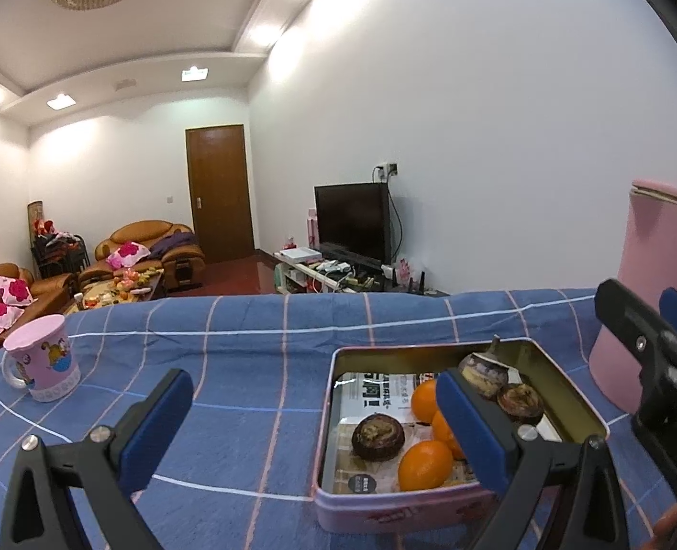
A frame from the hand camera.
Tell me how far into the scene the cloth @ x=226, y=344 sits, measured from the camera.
0.29 m.
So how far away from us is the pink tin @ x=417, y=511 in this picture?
0.11 m.
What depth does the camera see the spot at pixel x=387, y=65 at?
1.39 m.
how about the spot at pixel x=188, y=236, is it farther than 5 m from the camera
No.
